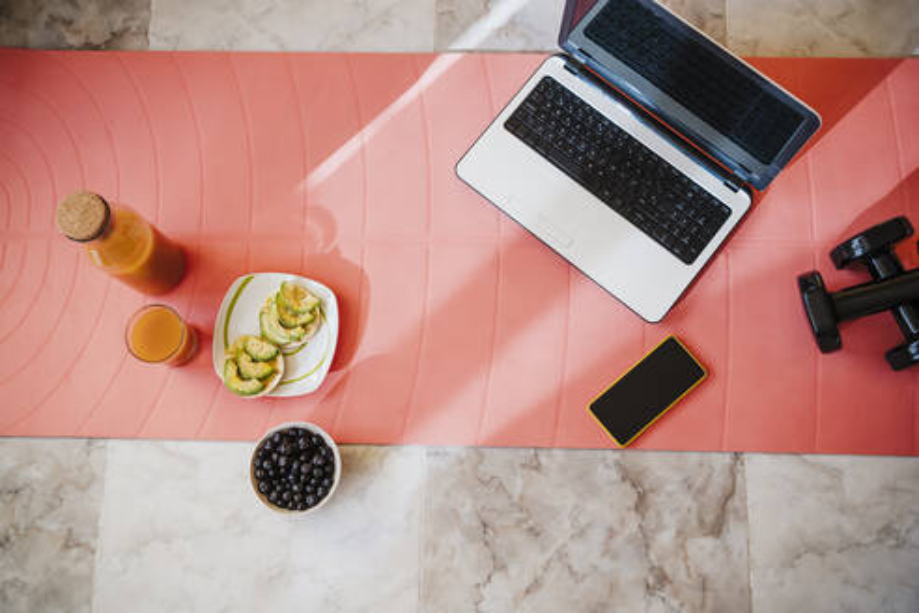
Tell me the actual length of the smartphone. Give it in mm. Around 171 millimetres, longest side.
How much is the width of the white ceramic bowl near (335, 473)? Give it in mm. Something like 130 millimetres.
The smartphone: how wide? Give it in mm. Looks like 82 millimetres.
